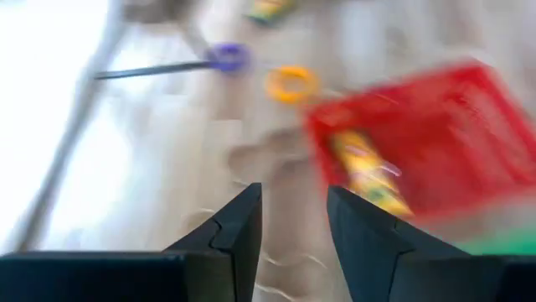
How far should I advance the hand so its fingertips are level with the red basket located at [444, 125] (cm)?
16 centimeters.
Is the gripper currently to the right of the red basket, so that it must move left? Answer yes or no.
No.
